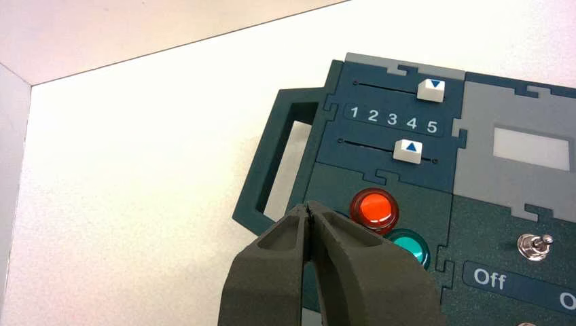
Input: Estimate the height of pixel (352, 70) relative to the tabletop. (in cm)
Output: approx. 9.0 centimetres
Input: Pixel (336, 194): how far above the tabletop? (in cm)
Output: approx. 8.8 centimetres
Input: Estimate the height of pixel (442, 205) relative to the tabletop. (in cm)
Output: approx. 8.7 centimetres
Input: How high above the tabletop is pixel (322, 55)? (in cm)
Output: approx. 0.0 centimetres
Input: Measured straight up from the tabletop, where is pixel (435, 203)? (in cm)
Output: approx. 8.7 centimetres
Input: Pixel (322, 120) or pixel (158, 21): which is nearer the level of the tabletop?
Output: pixel (158, 21)
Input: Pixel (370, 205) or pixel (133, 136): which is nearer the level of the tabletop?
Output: pixel (133, 136)
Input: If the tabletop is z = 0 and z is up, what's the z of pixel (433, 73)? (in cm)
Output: approx. 8.9 centimetres
